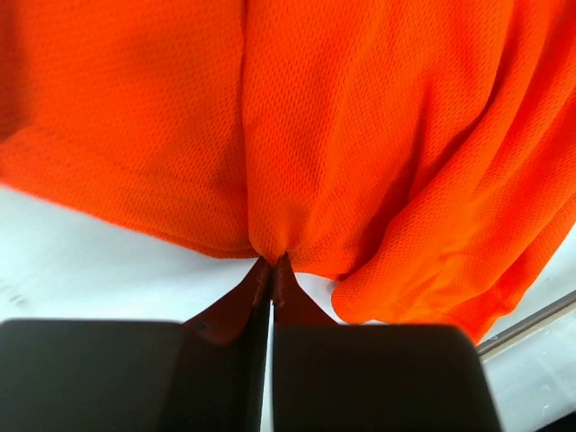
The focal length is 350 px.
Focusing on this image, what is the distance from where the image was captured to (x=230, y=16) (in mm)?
97

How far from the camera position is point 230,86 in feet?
0.356

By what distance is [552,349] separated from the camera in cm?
35.9

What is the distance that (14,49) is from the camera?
0.284 feet

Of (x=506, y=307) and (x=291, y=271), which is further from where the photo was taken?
(x=506, y=307)

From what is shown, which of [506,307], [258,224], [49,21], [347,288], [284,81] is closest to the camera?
[49,21]

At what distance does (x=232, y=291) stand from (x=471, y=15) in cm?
11.6

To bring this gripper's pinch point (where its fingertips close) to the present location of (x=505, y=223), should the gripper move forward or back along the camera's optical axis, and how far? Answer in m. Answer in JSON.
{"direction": "forward", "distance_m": 0.023}

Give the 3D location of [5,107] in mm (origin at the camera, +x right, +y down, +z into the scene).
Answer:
(-75, -30, 93)

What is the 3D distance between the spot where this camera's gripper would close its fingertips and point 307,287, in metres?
0.039

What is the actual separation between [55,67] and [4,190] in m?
0.042

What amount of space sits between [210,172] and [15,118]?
5.6 cm

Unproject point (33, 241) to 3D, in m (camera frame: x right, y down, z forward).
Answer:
(-0.086, 0.008, 0.118)

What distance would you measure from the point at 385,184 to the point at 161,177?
0.089 metres

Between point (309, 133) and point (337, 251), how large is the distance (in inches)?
2.36

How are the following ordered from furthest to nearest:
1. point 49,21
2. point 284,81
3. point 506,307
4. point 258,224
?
point 506,307, point 258,224, point 284,81, point 49,21

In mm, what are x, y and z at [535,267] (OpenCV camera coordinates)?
(139, 27, 196)

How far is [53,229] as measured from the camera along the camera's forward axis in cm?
11.7

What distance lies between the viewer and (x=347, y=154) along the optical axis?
13.4 centimetres

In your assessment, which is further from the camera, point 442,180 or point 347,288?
point 347,288

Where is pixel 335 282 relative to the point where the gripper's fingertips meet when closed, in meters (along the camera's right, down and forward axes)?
(0.031, 0.016, 0.034)

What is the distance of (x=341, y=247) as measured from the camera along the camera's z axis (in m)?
0.159

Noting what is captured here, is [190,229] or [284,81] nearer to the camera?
[284,81]

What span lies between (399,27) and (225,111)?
61 mm

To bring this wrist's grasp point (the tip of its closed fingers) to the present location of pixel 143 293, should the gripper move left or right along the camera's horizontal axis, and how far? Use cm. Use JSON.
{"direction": "left", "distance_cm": 5.5}

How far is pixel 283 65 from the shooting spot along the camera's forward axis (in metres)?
0.106

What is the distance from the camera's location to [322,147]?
4.84 inches
